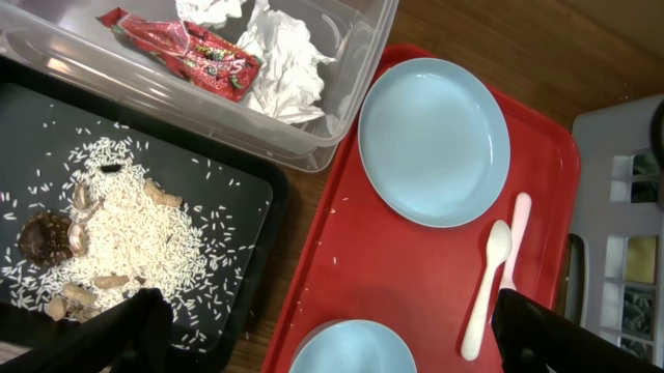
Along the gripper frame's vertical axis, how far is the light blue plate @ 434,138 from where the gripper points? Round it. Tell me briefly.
You'd move 5 centimetres down.

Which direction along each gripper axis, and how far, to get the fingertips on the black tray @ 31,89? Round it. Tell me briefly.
Estimate: 25 centimetres left, 2 centimetres up and 22 centimetres forward.

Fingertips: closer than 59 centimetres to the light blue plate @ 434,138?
Yes.

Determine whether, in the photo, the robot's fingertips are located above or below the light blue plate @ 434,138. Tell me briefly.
In the photo, the robot's fingertips are below the light blue plate @ 434,138.

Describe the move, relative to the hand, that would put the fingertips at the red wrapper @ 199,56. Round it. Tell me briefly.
12 centimetres left, 5 centimetres up and 25 centimetres forward.

